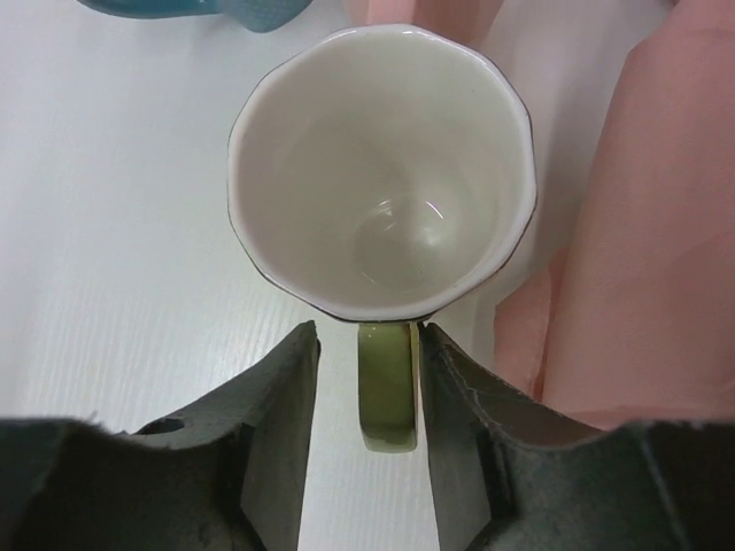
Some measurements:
Input: how far till the fingertips are even with the pink cloth at column 690, row 321
(Unit: millimetres) Roughly is fine. Write numbers in words.
Output: eleven millimetres
Input: Is the gripper to the left of the pink cloth at column 690, row 321 in the image? Return a boolean.
Output: true
